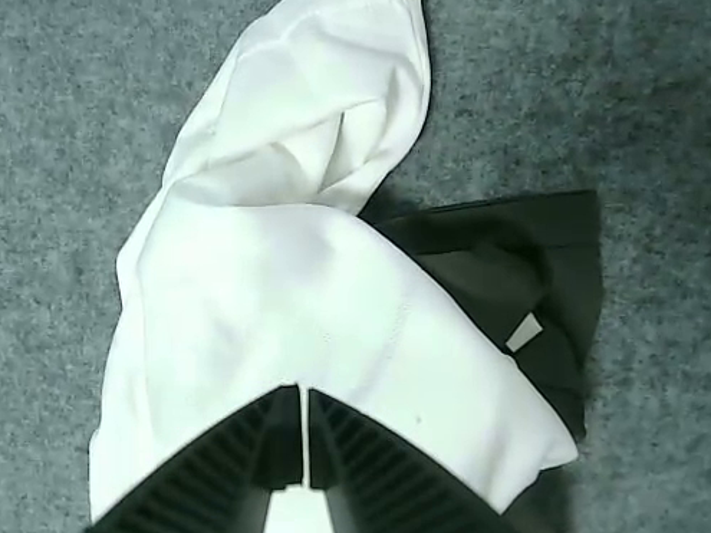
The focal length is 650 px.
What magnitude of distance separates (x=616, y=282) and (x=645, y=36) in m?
0.085

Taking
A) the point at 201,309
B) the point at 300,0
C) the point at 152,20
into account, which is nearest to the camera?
the point at 201,309

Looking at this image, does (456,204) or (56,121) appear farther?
(56,121)

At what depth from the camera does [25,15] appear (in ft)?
0.893

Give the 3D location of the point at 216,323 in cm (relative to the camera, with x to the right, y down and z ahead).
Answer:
(-4.6, 1.9, 21.3)

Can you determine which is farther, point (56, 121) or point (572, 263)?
point (56, 121)

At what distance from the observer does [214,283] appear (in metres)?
0.212

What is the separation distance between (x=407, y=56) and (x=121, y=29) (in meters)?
0.119

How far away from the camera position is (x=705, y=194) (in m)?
0.229

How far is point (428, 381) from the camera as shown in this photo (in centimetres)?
19.5

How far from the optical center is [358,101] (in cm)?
22.8

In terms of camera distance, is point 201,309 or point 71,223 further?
point 71,223

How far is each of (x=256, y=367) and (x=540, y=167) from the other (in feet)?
0.407

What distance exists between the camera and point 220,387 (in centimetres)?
21.2

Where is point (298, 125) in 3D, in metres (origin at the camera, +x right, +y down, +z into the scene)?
(-0.020, -0.050, 0.232)

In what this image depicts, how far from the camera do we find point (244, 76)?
0.235 meters

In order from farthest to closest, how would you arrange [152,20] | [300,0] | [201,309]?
1. [152,20]
2. [300,0]
3. [201,309]

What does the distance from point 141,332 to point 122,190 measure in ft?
0.238

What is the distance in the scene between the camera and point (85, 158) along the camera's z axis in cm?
27.1

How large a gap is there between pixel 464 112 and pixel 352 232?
6.6 cm

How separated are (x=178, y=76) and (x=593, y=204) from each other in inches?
6.54

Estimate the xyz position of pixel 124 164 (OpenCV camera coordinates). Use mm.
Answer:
(-96, -42, 268)

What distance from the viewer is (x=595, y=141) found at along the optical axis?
23.5cm
